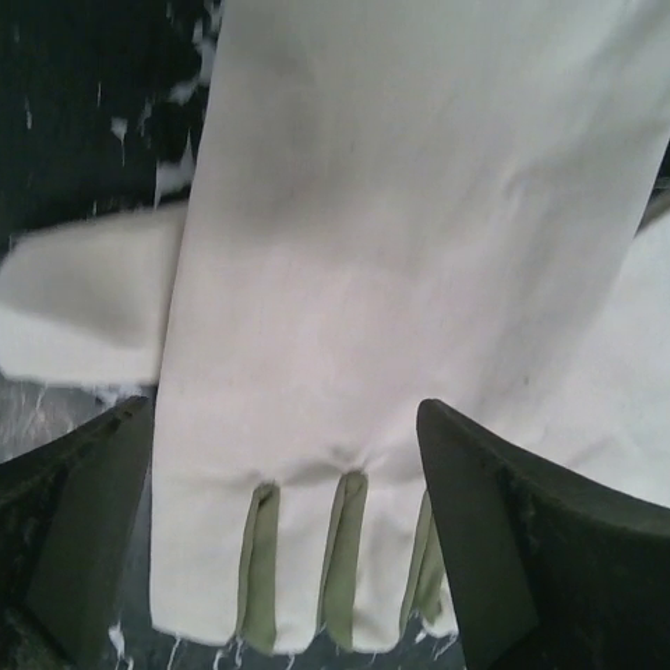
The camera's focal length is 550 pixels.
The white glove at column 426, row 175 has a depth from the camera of 15.6 centimetres.
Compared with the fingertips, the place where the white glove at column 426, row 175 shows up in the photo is higher.
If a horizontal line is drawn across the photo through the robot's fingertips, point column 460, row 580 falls below it.
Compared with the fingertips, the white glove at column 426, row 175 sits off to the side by 4.0 centimetres to the right.
